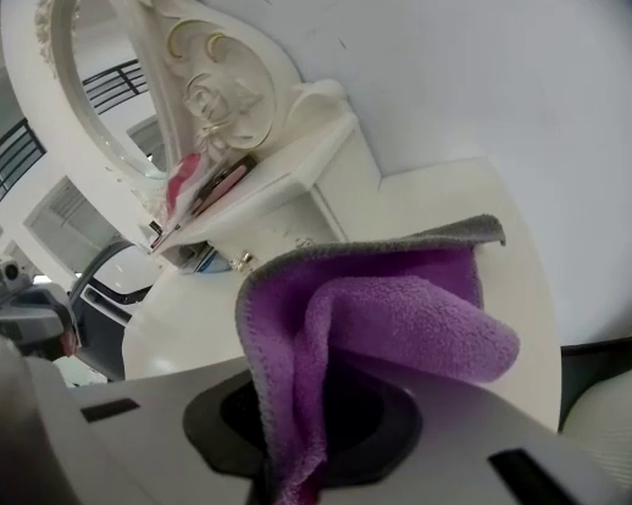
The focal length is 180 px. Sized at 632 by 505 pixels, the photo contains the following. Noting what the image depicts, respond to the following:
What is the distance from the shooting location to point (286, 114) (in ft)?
0.525

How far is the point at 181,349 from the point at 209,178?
225 mm

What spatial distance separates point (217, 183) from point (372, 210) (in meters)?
0.164

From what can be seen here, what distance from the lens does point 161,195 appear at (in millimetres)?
365

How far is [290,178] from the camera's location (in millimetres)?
82

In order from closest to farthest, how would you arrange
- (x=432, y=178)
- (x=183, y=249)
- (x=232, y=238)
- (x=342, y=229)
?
(x=342, y=229) → (x=232, y=238) → (x=432, y=178) → (x=183, y=249)

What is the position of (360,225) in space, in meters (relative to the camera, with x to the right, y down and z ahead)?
(0.035, -0.022, 0.144)

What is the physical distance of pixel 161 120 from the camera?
189mm

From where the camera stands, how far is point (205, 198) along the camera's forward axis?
0.622 feet

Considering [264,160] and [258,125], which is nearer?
[258,125]

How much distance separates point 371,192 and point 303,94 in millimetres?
115

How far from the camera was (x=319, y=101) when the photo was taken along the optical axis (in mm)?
144

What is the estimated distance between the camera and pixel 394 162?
0.669ft

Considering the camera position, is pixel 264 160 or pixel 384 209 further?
pixel 264 160

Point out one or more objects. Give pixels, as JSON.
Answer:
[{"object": "cloth", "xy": [381, 314]}]

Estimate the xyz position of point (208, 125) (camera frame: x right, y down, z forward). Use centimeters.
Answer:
(-12.6, -15.4, 17.6)

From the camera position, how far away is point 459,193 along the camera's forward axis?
14.1 centimetres

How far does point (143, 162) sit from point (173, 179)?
348 millimetres
